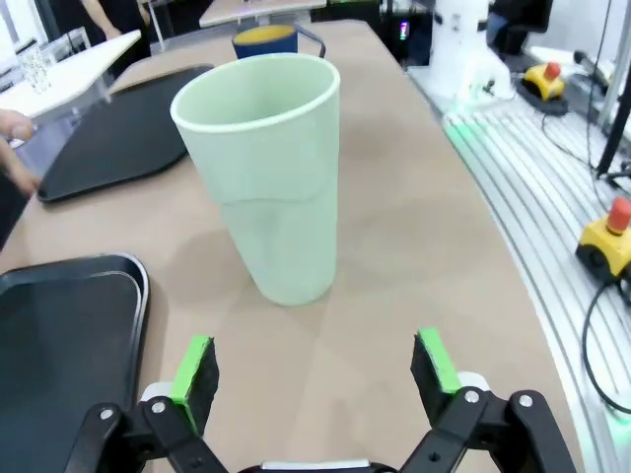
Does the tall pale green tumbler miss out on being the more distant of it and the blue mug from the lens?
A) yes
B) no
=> A
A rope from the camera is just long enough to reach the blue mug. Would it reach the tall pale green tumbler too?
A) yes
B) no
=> A
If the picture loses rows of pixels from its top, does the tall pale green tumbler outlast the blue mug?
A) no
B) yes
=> B
